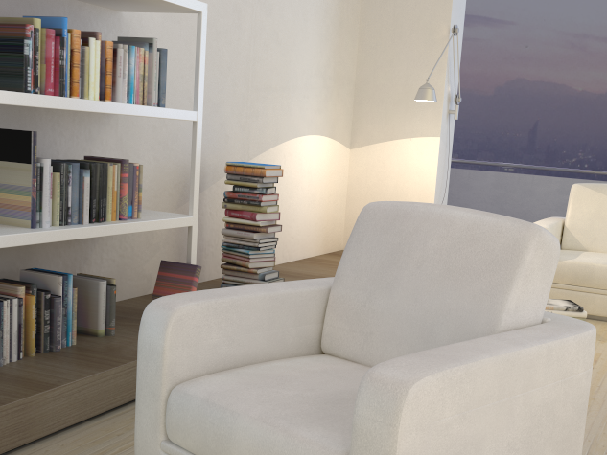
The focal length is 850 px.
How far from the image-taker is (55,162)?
10.4 feet

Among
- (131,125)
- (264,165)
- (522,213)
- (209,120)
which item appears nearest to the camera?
(131,125)

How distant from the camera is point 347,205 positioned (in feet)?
21.7

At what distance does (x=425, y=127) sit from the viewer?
6.31 m

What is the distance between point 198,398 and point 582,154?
12648mm

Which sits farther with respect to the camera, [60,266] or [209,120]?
[209,120]

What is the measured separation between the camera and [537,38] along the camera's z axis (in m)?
13.3

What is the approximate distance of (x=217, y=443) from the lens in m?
2.04

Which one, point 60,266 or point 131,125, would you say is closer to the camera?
point 60,266

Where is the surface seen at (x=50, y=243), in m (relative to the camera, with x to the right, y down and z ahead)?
(-1.08, 0.07, 3.72)

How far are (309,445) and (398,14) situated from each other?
16.4 ft

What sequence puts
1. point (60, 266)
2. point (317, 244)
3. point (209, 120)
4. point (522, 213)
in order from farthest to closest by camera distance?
point (522, 213), point (317, 244), point (209, 120), point (60, 266)

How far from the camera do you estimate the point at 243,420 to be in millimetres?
1985

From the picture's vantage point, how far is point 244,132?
511 centimetres

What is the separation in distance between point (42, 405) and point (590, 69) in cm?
1250

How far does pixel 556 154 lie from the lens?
1359 centimetres

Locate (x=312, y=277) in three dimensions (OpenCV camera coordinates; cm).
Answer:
(5, 31, 526)

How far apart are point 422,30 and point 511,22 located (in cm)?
744

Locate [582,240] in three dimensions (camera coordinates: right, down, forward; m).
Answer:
(1.95, 0.09, 5.84)

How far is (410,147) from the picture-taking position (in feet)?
20.9

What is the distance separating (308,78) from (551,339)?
4.00 metres

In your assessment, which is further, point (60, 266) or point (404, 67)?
point (404, 67)

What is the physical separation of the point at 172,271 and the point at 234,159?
133cm
